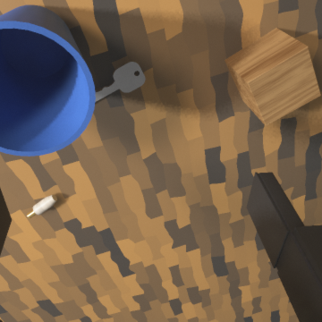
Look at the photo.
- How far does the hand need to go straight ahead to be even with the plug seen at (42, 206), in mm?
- 109mm or so.
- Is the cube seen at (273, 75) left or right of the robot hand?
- Looks like right.
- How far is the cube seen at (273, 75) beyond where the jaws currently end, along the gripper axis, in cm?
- 9.4cm more.
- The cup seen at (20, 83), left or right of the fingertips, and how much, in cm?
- Something like 6.7cm to the left.
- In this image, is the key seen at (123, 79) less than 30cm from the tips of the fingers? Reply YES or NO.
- YES.
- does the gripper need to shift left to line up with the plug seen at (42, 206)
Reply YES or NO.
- YES.
